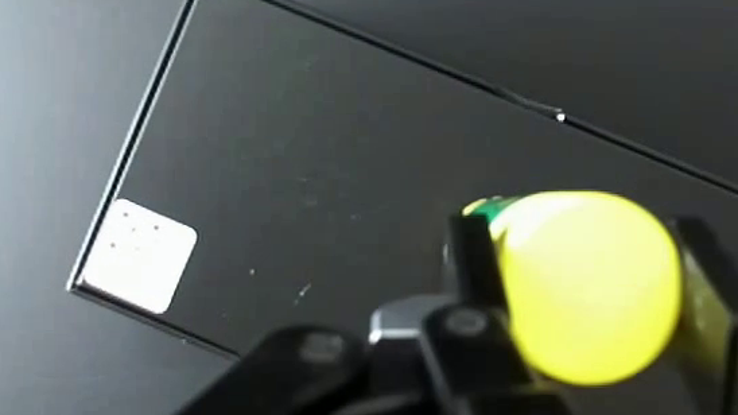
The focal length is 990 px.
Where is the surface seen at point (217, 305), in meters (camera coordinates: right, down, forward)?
(-0.042, 0.027, 0.280)

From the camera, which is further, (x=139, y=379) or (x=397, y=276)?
(x=139, y=379)

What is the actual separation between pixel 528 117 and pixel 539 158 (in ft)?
0.038

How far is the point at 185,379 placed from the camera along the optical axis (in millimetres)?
361

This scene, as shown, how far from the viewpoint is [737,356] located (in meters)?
0.134

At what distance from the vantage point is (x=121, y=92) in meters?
0.359

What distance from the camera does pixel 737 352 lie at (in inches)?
5.25

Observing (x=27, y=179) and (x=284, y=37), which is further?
(x=27, y=179)

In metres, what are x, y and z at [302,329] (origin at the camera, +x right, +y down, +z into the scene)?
(-0.008, 0.015, 0.123)

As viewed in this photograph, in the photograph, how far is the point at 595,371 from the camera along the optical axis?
15.5 centimetres

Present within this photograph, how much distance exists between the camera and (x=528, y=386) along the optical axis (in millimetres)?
107

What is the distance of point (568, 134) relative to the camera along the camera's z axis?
271 millimetres

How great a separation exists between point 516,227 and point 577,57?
19.9cm

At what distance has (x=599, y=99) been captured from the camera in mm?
345

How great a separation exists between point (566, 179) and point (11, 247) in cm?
20.8

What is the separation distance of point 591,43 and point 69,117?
189mm

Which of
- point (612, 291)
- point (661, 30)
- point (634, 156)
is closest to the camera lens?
point (612, 291)

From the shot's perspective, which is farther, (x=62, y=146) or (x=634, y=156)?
(x=62, y=146)

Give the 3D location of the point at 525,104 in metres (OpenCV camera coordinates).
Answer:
(0.044, -0.029, 0.274)

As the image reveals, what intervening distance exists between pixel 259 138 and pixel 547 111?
0.266 ft

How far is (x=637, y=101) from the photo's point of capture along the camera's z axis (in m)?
0.344

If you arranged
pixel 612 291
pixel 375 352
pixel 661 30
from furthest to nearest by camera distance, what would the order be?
1. pixel 661 30
2. pixel 612 291
3. pixel 375 352

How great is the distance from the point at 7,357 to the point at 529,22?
22.4 cm
